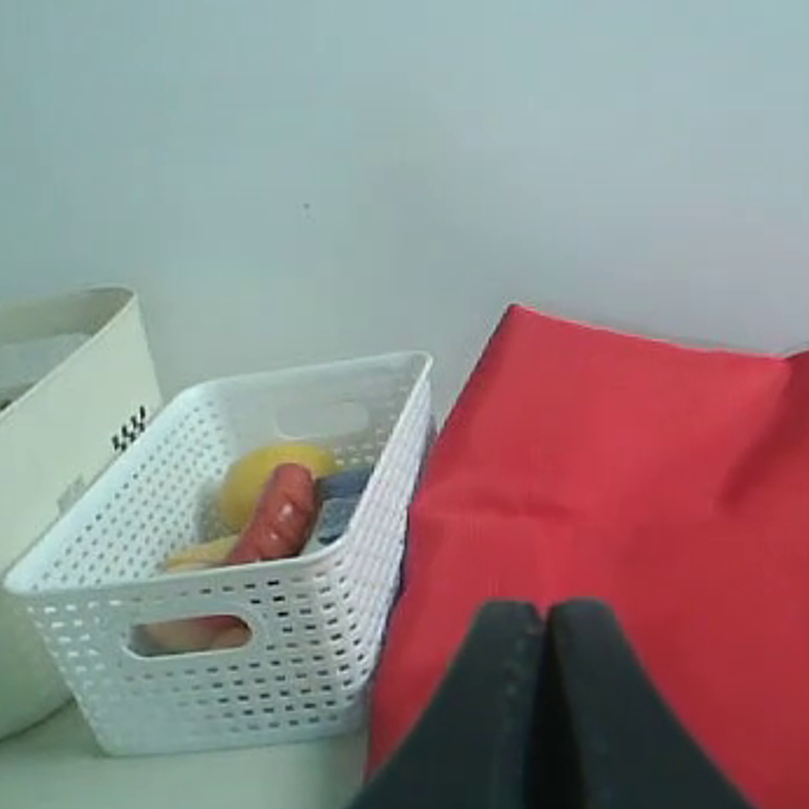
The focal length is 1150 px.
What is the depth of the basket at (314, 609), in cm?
46.5
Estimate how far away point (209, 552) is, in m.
0.57
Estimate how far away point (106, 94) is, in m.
0.66
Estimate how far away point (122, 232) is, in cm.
69.5
